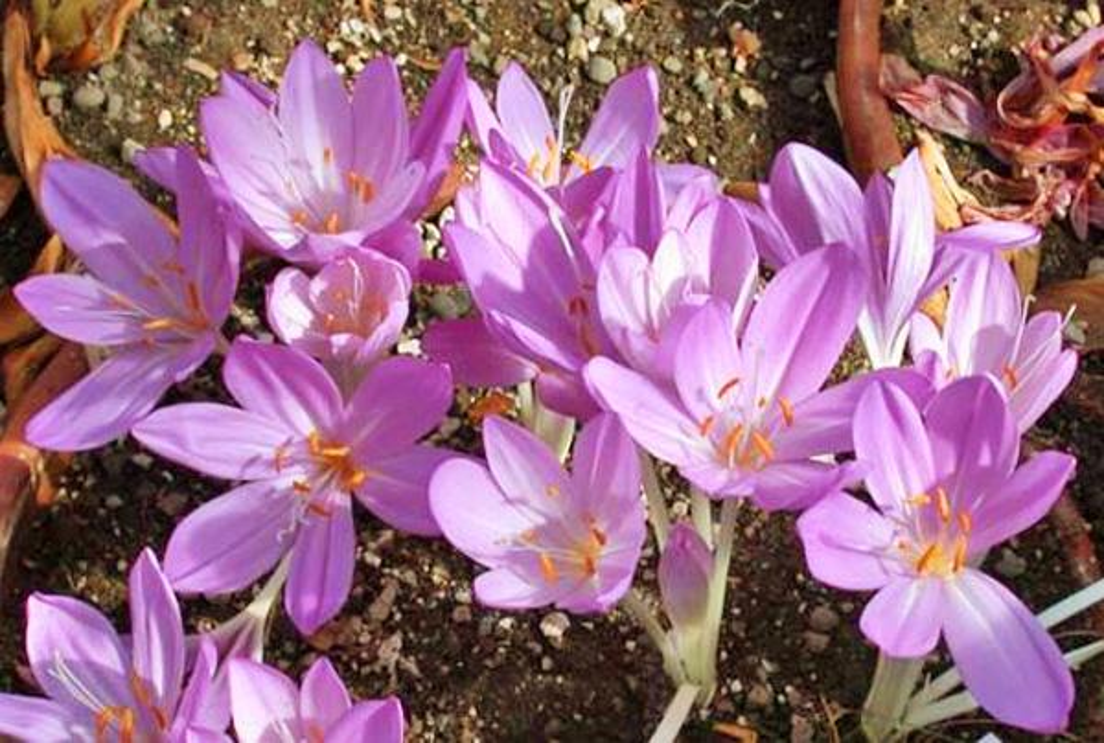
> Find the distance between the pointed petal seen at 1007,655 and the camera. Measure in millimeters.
about 749 mm
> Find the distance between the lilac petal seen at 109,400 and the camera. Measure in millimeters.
about 823 mm
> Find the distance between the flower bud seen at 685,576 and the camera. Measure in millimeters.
about 799 mm
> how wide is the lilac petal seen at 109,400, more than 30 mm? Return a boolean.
false
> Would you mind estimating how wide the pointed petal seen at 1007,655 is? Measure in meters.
about 0.023 m
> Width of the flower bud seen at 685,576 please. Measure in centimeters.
about 1.4 cm
